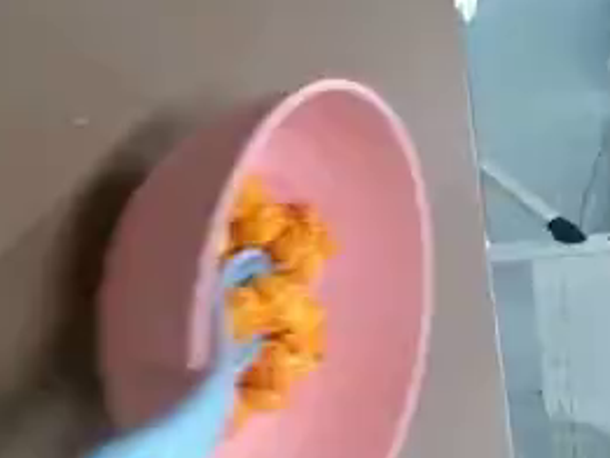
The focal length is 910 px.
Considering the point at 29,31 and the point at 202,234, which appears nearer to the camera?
the point at 202,234

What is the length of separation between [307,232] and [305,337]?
34mm

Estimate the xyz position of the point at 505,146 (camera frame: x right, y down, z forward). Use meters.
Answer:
(0.828, -0.337, 3.747)

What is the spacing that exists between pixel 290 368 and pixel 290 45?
4.95 inches

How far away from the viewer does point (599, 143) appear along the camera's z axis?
17.147 feet

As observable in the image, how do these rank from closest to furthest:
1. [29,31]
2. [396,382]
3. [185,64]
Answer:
[29,31], [185,64], [396,382]

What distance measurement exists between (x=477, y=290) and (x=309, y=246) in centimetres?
30.4

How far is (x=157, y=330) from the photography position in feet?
0.678

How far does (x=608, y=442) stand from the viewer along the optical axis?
2.715 m

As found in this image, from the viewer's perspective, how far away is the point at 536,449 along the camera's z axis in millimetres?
2869

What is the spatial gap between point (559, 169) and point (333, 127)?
4.390m

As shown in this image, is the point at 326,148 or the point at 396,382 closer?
the point at 326,148

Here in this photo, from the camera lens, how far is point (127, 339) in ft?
0.712

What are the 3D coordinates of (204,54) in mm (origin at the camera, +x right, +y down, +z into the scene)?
(-32, -55, 294)

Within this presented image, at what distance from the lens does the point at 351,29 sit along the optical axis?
0.390 m

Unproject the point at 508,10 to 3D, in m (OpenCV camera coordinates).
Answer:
(0.823, -0.879, 3.707)

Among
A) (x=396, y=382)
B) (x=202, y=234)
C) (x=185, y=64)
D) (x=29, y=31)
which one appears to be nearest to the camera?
(x=202, y=234)

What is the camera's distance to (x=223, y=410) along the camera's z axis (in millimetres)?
184

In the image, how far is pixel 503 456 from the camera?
66.0 centimetres

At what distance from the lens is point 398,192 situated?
0.988ft

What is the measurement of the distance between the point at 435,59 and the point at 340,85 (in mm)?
249

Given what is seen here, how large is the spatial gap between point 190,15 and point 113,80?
0.142ft
